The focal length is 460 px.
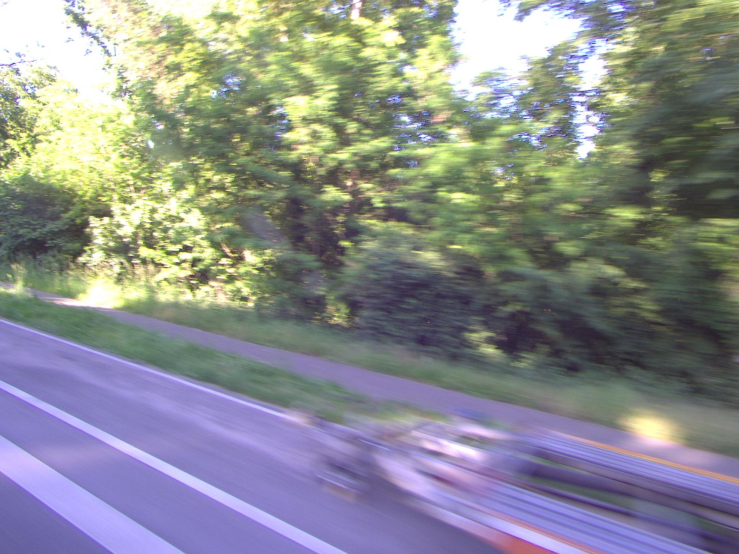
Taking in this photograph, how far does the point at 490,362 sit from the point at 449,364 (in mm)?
881

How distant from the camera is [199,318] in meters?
12.5

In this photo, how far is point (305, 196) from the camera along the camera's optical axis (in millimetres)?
13116

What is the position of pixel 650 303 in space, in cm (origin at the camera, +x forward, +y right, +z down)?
(880, 543, 49)

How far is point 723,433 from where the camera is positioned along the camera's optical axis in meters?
6.67

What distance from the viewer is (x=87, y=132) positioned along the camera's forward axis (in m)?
19.1

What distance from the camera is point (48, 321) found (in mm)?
9726

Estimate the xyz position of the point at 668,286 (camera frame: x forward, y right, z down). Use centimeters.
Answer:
(839, 550, 18)

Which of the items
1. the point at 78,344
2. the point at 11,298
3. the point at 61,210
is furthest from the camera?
the point at 61,210

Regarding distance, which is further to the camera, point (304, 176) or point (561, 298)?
point (304, 176)

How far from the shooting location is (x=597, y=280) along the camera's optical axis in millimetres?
10059

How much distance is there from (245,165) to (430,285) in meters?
6.23

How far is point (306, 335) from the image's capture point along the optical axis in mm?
10990

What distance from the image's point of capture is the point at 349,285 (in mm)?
11022

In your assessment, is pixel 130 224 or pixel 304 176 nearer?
pixel 304 176

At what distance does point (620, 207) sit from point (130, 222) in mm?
16506

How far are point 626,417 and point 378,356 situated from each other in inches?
185

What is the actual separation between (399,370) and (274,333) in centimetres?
355

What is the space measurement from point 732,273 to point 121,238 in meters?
19.5

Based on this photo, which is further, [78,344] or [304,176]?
[304,176]

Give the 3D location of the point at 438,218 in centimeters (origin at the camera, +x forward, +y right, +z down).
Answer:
(1004, 152, -123)

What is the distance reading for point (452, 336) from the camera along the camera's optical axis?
10.1 m

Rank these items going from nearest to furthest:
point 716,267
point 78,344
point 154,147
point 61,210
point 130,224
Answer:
1. point 78,344
2. point 716,267
3. point 154,147
4. point 130,224
5. point 61,210
